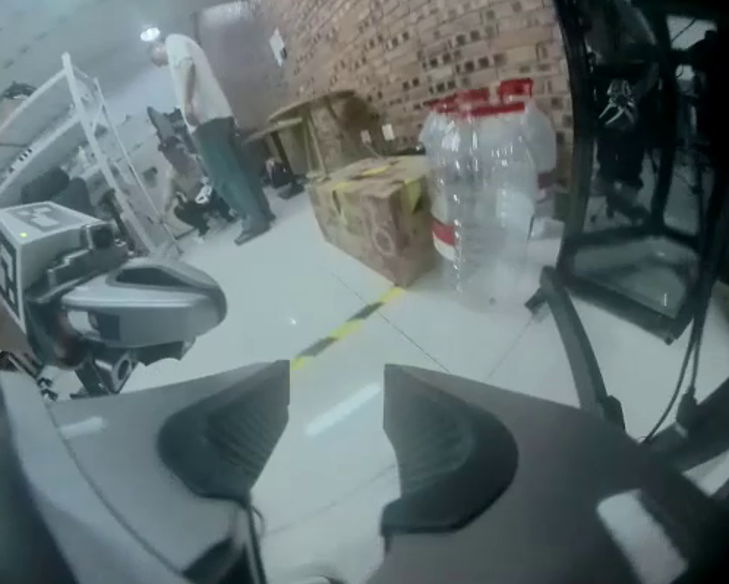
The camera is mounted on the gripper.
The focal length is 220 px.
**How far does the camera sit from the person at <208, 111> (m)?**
0.845m

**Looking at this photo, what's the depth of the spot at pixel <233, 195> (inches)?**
47.2in

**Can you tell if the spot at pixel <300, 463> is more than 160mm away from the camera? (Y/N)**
Y

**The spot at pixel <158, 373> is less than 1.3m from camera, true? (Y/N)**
Y

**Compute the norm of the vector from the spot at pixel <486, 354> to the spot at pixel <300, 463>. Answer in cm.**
44.3cm

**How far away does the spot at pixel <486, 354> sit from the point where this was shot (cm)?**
46.8cm

